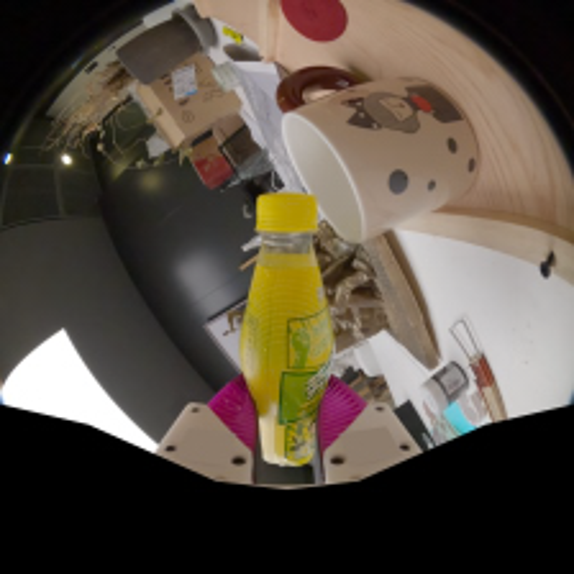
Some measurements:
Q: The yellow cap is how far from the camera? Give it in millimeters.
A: 97 mm
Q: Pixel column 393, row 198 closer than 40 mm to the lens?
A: no
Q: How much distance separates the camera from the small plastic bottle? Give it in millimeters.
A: 101 mm
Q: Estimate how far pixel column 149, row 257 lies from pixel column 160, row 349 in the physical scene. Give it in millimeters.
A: 1116 mm
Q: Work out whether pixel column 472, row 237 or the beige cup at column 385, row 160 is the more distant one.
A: pixel column 472, row 237
